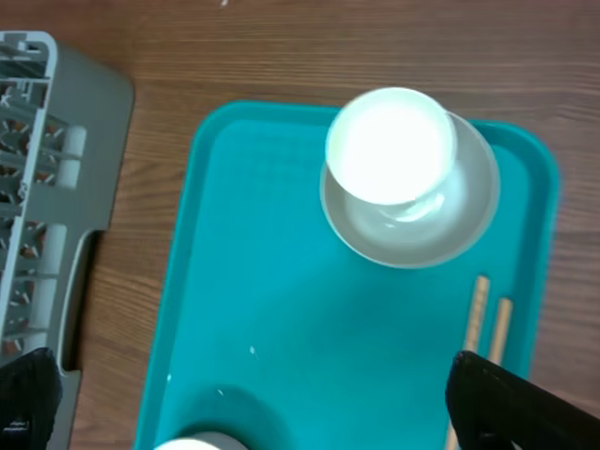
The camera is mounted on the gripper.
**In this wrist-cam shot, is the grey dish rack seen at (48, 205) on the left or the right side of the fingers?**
Left.

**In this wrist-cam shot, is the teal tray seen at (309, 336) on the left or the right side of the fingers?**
Right.

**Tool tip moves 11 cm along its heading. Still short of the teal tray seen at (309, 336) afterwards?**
Yes.

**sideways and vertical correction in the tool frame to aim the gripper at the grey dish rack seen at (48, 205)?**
19.0 cm left, then 6.9 cm down.

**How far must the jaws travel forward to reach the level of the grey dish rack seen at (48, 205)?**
Roughly 27.4 cm.

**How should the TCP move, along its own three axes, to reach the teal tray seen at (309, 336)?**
4.9 cm right, then 16.5 cm down, then 20.9 cm forward.

